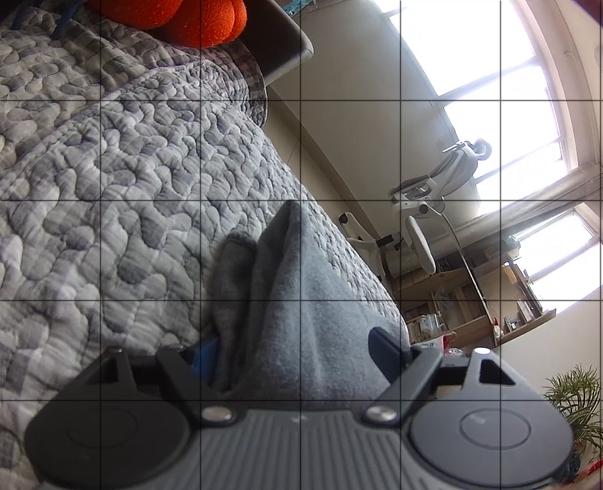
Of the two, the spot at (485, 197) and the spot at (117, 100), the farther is the spot at (485, 197).
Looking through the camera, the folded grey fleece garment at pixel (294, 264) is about 15.3 centimeters away.
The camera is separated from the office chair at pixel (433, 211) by 136.9 centimeters.
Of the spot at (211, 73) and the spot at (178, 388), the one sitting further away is the spot at (211, 73).
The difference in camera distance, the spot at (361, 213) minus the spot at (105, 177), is 219.3 centimeters.
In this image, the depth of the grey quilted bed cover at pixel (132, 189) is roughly 13.3 centimeters.
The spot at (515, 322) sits 168.1 centimeters from the camera.
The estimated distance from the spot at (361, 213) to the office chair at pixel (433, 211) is 97.6 centimeters.
